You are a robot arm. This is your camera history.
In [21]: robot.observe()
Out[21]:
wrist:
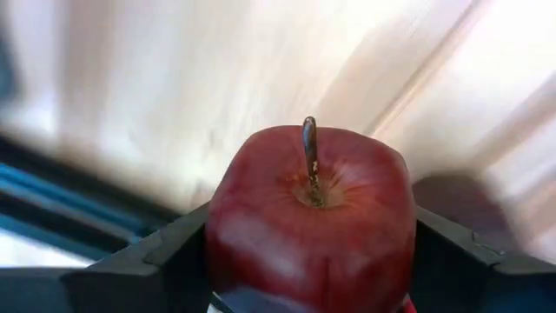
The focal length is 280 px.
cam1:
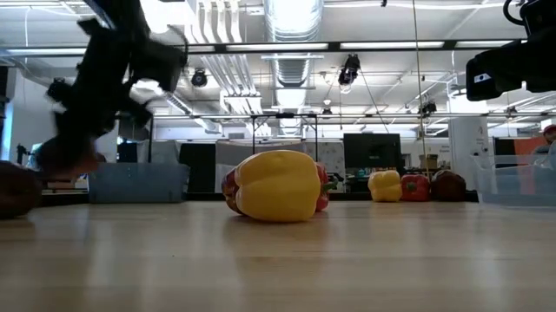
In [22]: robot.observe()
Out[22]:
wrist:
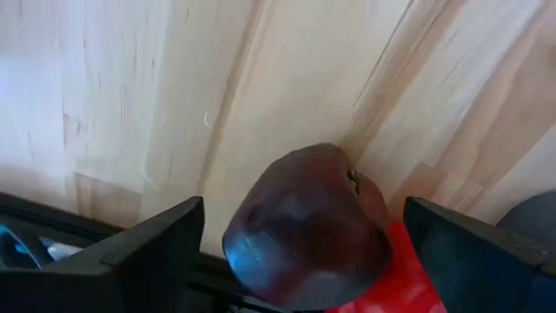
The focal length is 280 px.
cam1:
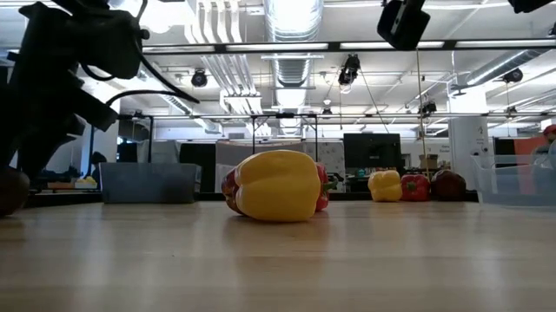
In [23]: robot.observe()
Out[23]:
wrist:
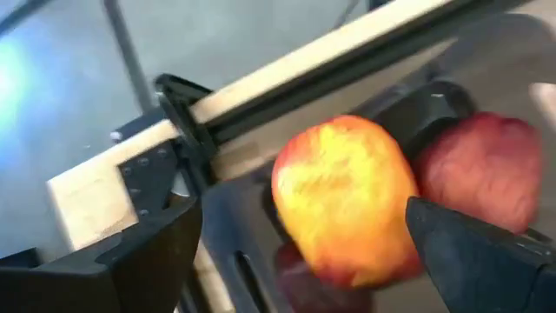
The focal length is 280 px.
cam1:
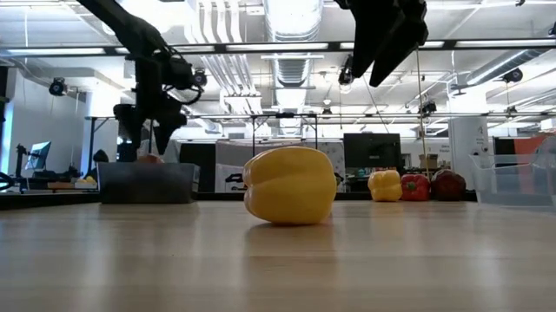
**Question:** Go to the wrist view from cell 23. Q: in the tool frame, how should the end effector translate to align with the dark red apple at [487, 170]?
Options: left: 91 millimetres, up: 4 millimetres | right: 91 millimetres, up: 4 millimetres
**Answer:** right: 91 millimetres, up: 4 millimetres

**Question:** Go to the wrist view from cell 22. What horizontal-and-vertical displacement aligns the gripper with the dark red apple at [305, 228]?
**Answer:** Left: 1 millimetre, down: 4 millimetres.

